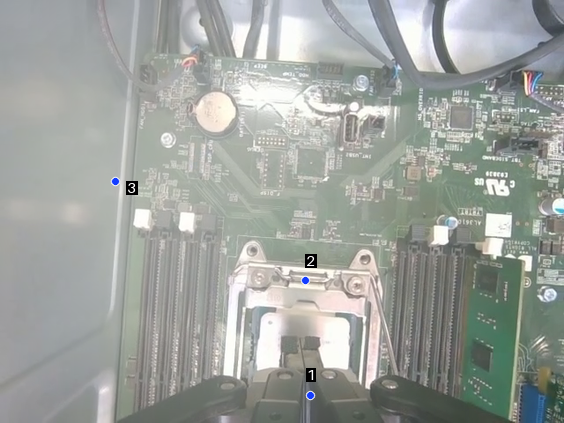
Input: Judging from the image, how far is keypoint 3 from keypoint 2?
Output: roughly 10.1 cm
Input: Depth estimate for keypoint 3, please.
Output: Keypoint 3 sits about 16.3 cm away.
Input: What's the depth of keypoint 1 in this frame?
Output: Roughly 11.6 cm from the viewpoint.
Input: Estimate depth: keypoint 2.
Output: Looks like 16.8 cm.
